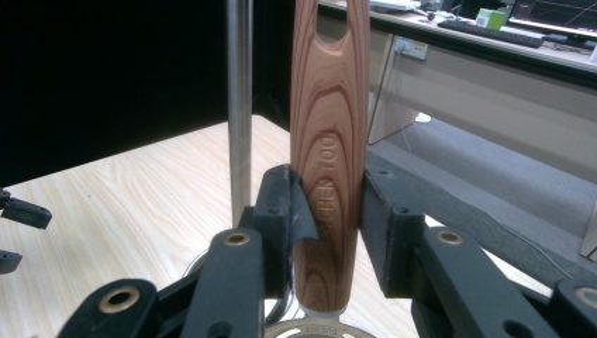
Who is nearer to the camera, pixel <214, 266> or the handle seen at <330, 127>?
pixel <214, 266>
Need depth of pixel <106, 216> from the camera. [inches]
17.2
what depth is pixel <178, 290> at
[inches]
2.5
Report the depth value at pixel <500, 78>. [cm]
145.9
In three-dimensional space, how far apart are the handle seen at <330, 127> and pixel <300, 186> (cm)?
2.1
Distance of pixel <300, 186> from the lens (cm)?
9.8
